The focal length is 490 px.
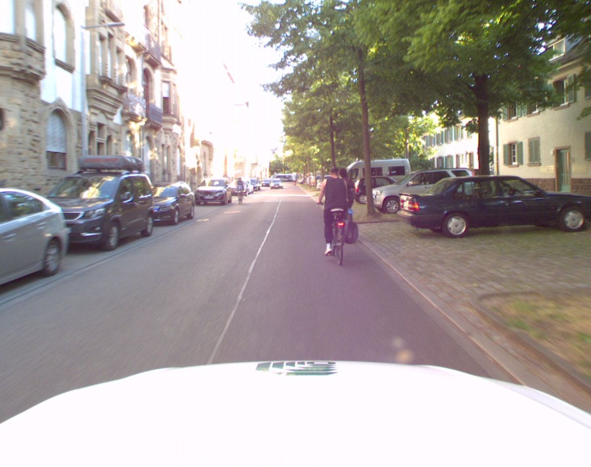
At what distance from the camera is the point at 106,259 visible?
10002mm

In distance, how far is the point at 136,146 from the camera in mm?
24635

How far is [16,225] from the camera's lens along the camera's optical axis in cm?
713

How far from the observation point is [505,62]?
1450cm

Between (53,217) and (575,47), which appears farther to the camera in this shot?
(575,47)

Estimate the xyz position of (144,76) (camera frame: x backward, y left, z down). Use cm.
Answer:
(-2676, 856, -885)

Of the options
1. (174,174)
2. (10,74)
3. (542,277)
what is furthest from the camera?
(174,174)

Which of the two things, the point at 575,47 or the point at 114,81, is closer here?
the point at 575,47

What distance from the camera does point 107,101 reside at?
19634mm

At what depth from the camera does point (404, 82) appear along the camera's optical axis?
16.7 m

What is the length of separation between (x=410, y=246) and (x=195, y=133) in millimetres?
34819

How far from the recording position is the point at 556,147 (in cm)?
2507

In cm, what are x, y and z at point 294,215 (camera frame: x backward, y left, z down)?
(-2038, 3, -81)

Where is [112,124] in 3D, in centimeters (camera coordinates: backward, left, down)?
(-2108, 809, -480)

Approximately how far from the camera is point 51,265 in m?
8.23

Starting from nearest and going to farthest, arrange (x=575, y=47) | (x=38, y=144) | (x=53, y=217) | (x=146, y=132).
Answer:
(x=53, y=217)
(x=575, y=47)
(x=38, y=144)
(x=146, y=132)

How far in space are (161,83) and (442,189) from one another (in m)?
21.7

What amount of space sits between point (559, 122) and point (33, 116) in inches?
938

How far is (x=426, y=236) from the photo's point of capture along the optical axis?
12.0m

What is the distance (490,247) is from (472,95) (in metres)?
14.0

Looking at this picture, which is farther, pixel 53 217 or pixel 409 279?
pixel 53 217

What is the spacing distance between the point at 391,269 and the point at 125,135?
18372 mm

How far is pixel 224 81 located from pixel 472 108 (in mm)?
39352
